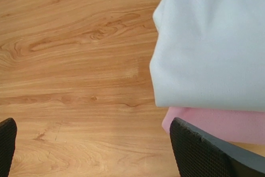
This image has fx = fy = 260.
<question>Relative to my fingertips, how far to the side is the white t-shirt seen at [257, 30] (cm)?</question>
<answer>12.8 cm to the right</answer>
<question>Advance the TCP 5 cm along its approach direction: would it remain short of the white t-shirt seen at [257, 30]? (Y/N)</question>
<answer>Y</answer>
